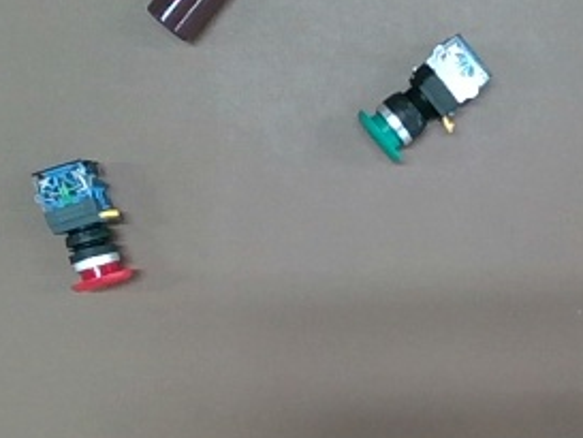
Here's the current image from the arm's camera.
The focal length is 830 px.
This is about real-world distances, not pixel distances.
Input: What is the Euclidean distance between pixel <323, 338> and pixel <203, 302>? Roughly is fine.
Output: 3 in
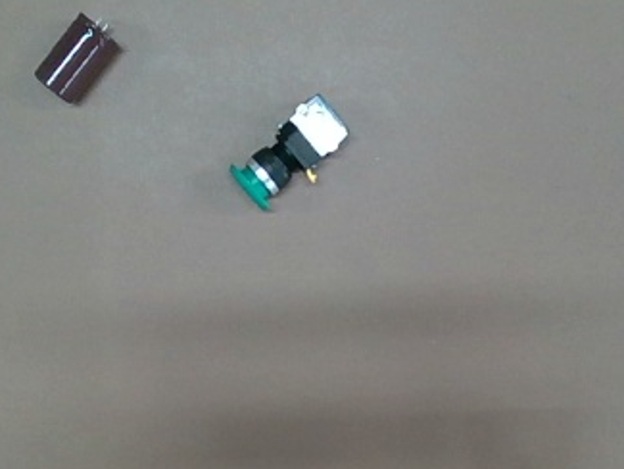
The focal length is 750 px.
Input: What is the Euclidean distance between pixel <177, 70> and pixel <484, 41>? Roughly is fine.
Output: 8 in
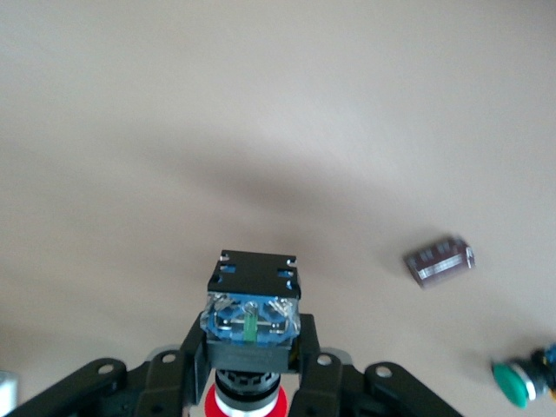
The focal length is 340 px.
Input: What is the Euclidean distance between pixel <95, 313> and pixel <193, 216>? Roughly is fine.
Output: 6 in
